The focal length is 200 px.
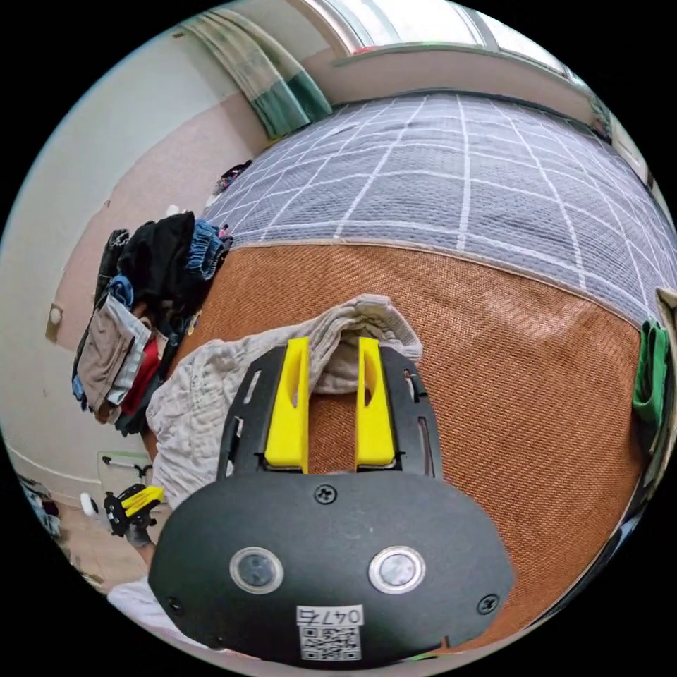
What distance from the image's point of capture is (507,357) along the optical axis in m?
0.16

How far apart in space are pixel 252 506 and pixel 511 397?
218 mm

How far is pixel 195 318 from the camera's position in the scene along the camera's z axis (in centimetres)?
39.8

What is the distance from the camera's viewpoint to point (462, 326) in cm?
18.6

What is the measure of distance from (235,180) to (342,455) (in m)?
1.41

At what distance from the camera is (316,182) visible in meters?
0.39

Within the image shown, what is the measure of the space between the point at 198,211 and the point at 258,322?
1.19m

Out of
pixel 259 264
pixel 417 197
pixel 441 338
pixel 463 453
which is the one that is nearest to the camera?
pixel 463 453

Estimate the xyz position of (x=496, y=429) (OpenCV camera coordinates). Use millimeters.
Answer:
(150, 82, 144)

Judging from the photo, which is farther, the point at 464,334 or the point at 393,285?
the point at 393,285

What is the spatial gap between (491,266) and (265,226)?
17.53 inches

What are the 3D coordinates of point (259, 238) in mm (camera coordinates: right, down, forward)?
(-181, -232, 384)

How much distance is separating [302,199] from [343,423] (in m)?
0.46

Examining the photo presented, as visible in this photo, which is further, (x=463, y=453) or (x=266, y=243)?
(x=266, y=243)

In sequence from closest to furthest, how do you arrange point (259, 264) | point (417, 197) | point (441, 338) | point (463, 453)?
point (463, 453) → point (441, 338) → point (417, 197) → point (259, 264)

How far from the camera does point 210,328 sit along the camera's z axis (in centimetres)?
35.5

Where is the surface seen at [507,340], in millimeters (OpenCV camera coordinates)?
(172, -3, 162)

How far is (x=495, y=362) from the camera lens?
0.16m

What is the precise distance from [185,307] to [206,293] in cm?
7.1

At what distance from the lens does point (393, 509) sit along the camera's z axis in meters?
0.04

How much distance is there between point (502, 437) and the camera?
13.9cm

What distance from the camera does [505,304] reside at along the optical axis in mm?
172
